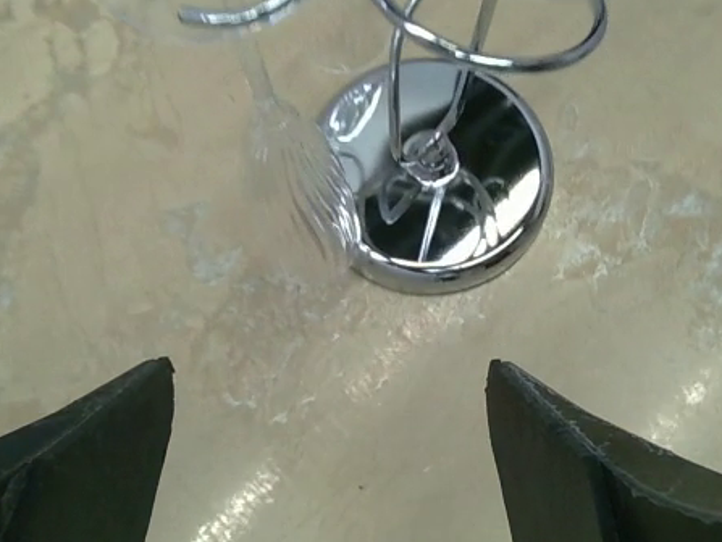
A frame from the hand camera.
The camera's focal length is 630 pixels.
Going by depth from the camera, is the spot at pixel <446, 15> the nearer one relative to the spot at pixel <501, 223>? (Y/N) N
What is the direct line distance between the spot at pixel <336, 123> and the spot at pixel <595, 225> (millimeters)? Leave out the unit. 165
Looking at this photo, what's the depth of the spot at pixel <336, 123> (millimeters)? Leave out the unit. 376
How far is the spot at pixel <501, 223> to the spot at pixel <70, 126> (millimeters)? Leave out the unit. 275
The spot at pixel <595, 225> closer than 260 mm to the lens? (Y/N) N
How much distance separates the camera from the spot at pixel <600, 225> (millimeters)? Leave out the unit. 373
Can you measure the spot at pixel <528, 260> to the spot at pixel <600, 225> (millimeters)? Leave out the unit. 49
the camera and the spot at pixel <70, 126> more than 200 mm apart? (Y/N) Y
